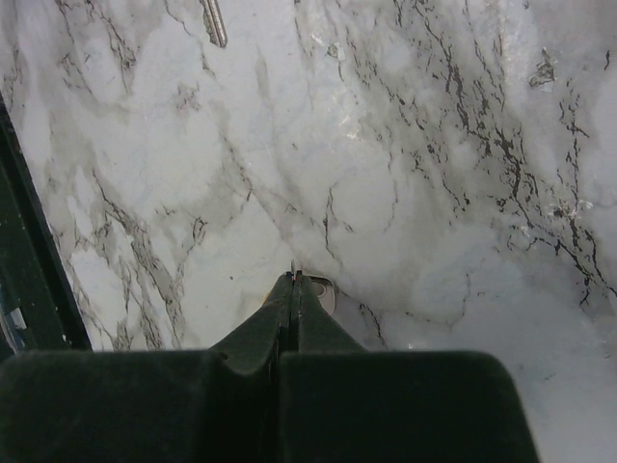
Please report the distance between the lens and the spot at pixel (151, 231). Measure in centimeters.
20.1
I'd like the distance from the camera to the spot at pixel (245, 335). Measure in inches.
3.5
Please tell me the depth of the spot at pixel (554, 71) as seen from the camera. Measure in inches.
4.4
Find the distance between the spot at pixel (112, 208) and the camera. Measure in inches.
8.3
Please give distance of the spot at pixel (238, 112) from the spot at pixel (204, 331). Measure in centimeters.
11.2
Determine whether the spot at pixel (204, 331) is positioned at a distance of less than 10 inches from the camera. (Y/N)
Y
